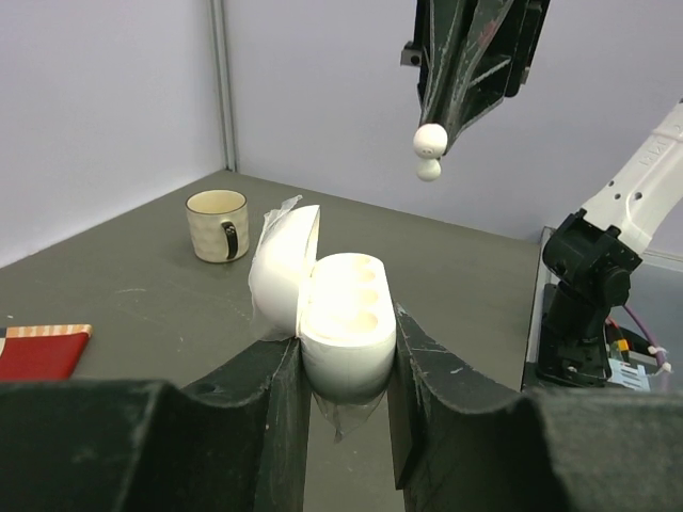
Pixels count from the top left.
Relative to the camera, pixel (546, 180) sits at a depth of 29.6 in.
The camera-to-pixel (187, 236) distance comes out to 27.7 in.
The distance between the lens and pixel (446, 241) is 29.0 in.
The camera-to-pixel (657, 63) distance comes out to 24.2 in.
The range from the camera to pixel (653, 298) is 24.1 in.
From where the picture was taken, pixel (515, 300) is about 23.5 in away.
